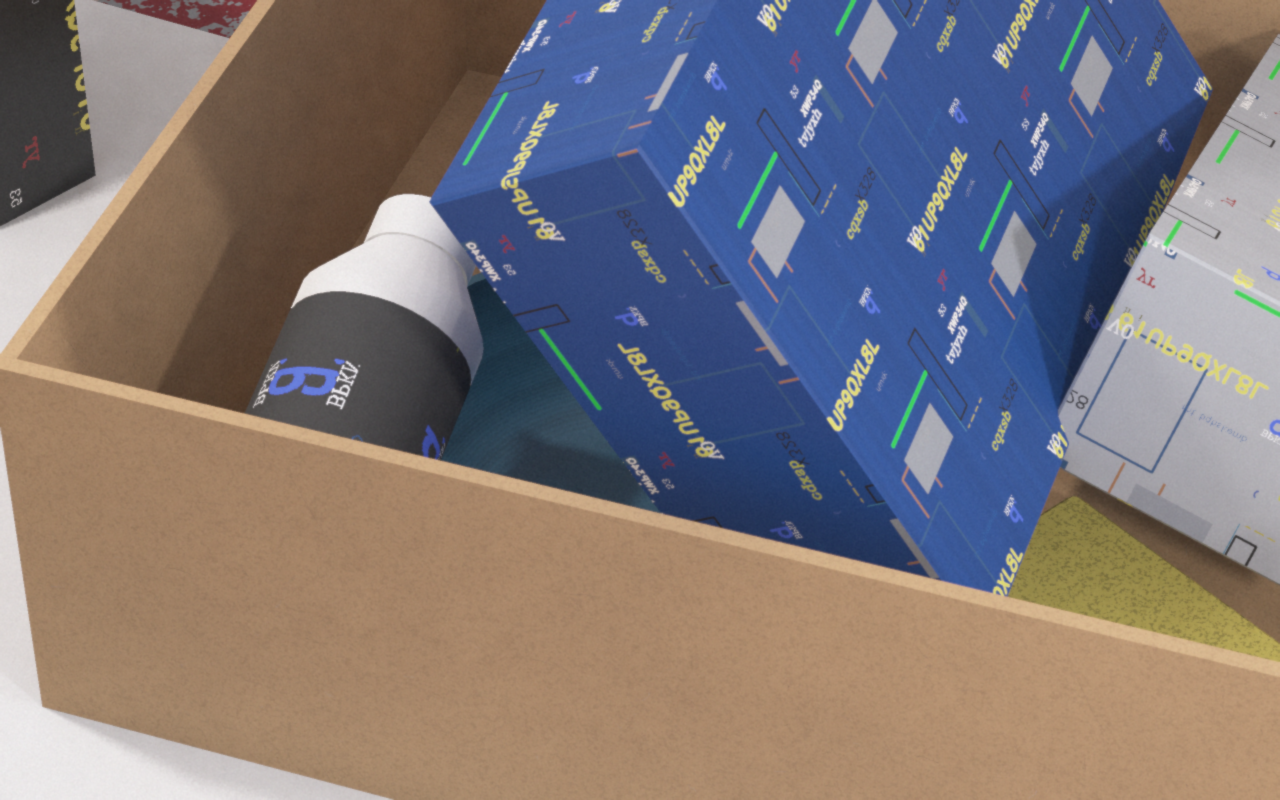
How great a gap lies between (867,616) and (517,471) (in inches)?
8.22

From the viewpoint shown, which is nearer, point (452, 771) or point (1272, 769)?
point (1272, 769)

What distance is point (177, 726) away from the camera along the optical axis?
3.525 feet

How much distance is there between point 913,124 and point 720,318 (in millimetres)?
92

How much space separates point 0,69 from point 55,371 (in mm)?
223

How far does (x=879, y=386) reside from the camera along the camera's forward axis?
38.31 inches

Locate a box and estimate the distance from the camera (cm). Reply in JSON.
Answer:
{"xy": [829, 248], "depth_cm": 96.7}

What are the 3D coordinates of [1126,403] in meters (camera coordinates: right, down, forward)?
(0.122, 0.001, 1.027)

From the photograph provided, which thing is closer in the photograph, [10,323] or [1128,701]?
[1128,701]

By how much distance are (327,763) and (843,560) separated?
177mm

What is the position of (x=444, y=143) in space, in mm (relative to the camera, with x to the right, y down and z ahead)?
(-60, -79, 1265)

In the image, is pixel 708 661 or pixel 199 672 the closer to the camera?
pixel 708 661

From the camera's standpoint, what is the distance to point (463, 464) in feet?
3.745

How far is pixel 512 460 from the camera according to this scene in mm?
1149

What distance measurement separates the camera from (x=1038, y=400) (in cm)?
102.8

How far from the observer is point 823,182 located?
38.18 inches

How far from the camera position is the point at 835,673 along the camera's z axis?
97.5 cm

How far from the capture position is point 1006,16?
3.440ft
